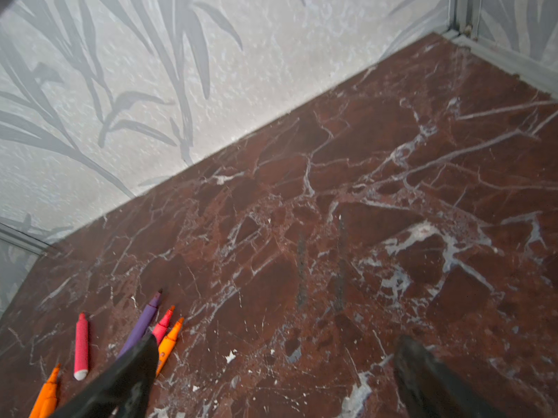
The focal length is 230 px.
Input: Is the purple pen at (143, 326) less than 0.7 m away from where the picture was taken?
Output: yep
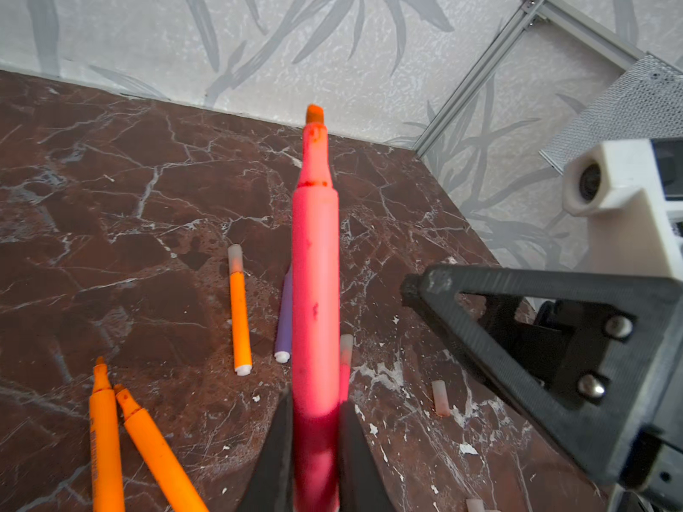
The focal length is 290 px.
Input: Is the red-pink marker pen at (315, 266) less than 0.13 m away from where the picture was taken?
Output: yep
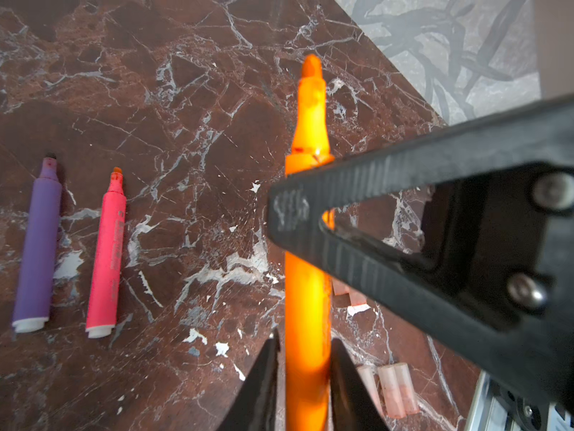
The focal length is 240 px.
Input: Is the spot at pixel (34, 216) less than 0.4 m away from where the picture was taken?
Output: yep
